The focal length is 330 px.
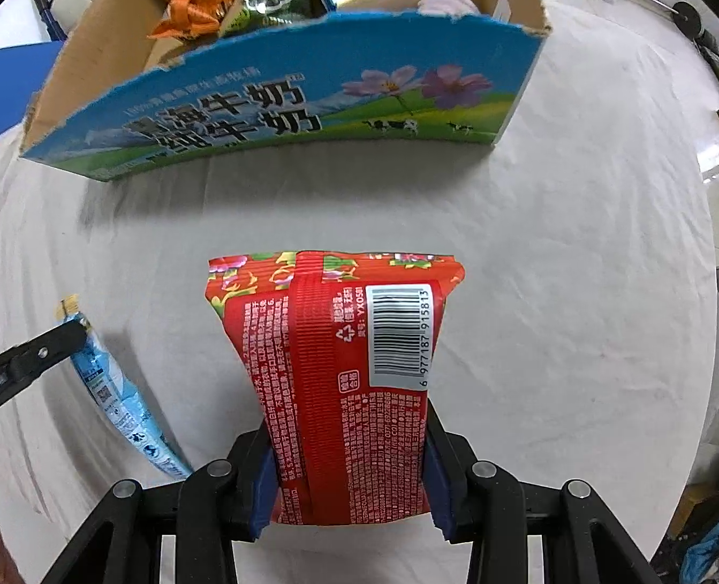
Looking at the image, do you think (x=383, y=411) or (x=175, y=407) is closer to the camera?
(x=383, y=411)

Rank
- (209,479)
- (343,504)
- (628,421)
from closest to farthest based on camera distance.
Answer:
(209,479) < (343,504) < (628,421)

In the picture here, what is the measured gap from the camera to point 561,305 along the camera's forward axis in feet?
0.647

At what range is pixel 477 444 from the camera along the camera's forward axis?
19.7 centimetres

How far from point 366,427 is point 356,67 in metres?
0.147

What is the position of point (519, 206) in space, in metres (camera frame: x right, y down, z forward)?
(0.110, -0.061, 0.204)

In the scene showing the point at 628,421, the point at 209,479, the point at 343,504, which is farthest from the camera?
the point at 628,421

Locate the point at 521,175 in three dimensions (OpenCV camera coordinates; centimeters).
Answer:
(11.5, -8.5, 20.5)

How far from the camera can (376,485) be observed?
9.0 centimetres

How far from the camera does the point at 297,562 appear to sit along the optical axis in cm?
20.2

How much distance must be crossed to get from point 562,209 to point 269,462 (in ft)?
0.776

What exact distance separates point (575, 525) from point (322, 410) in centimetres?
7.1

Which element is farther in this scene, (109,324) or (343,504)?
(109,324)

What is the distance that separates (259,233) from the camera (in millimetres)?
219

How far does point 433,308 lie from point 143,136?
21.5cm

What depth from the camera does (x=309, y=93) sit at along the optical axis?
0.149 metres

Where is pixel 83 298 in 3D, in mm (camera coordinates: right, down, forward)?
(-264, 0, 233)

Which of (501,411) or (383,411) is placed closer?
(383,411)

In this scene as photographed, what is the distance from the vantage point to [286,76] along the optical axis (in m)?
0.131

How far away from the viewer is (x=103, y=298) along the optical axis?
0.231 metres

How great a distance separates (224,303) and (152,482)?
0.246 m

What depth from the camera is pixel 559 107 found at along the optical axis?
0.669ft
